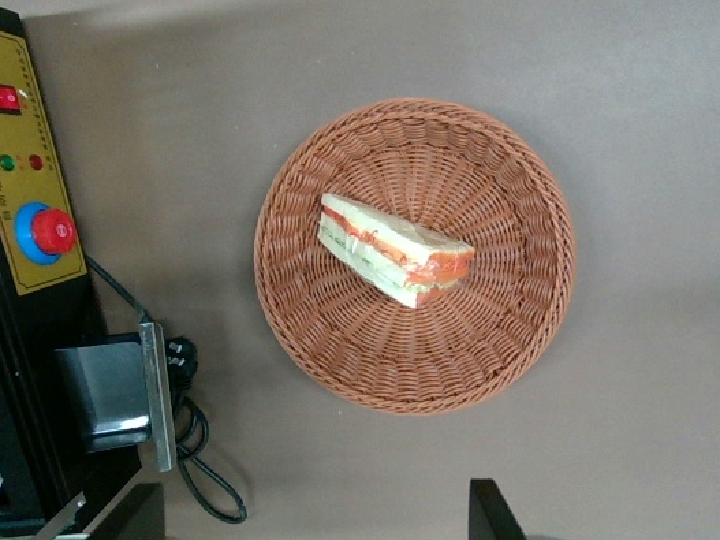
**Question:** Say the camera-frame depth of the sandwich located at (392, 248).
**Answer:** ~16.7 in

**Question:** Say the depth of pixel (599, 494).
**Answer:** ~22.1 in

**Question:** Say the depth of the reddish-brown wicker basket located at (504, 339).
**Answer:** ~20.0 in

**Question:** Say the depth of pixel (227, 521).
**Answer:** ~24.4 in

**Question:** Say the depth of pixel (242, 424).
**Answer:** ~23.5 in

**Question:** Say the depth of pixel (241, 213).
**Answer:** ~21.6 in

